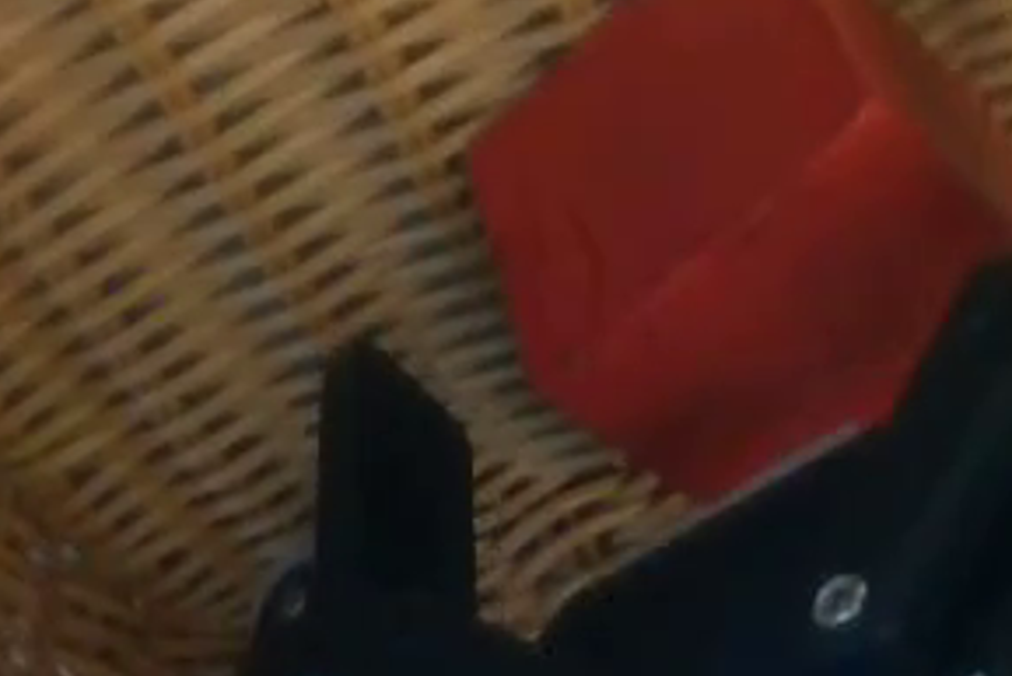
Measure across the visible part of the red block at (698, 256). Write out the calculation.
Actual span ≈ 6.1 cm
Endpoints: (553, 402), (913, 42)
Span in the image = √((913 − 553)² + (402 − 42)²) = 509 px
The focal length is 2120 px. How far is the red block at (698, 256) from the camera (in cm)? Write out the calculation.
Depth = focal length × actual span / span in the image = 2120 × 6.1 / 509 = 25.4 cm
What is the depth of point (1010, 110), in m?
0.289
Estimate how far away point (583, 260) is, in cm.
25.2
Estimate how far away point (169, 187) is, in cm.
27.9
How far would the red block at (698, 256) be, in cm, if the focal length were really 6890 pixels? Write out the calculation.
Depth = focal length × actual span / span in the image = 6890 × 6.1 / 509 = 82.6 cm
